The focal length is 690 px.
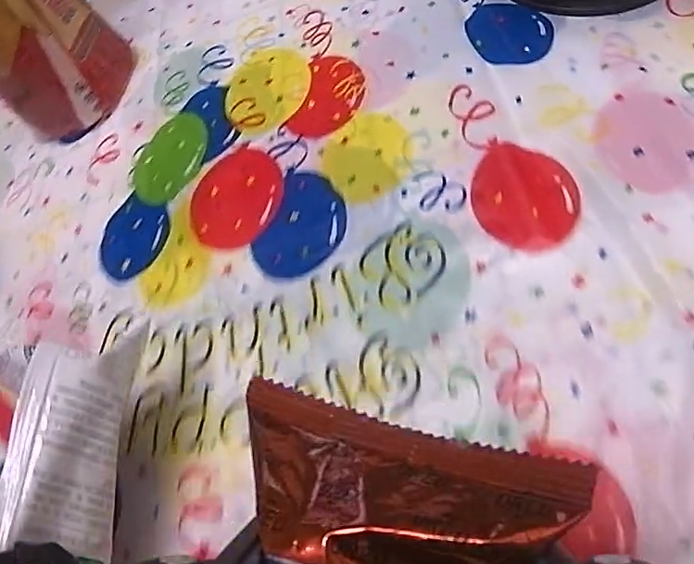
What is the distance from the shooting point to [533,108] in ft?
0.840

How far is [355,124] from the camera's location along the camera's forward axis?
0.944ft

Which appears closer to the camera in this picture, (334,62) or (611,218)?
(611,218)

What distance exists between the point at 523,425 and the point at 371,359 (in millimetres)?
58

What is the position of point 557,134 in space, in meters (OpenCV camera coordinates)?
(0.077, -0.057, 0.247)

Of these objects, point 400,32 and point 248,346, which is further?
point 400,32

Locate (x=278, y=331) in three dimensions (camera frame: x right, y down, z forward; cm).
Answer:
(-2.5, 1.8, 25.4)

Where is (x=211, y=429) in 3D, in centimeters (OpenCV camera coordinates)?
(-5.0, 5.3, 24.6)

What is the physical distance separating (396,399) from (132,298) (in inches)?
5.22

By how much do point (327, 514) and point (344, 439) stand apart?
0.051 ft

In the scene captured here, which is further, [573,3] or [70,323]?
[70,323]

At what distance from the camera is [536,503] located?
0.112m

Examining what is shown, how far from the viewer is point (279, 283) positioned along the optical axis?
0.263 meters

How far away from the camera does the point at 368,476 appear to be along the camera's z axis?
12.5 centimetres

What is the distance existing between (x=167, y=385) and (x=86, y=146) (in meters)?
0.168

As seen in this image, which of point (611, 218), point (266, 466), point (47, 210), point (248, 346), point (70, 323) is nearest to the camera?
point (266, 466)

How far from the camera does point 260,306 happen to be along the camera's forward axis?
0.262m

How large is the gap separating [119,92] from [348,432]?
300 mm

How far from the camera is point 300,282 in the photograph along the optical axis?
260mm

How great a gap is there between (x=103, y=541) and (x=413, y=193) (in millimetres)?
165

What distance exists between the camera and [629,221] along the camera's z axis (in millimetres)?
220

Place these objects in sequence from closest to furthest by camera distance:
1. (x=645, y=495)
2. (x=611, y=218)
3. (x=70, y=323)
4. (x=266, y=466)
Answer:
(x=266, y=466)
(x=645, y=495)
(x=611, y=218)
(x=70, y=323)

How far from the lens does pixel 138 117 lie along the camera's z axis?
1.151 feet
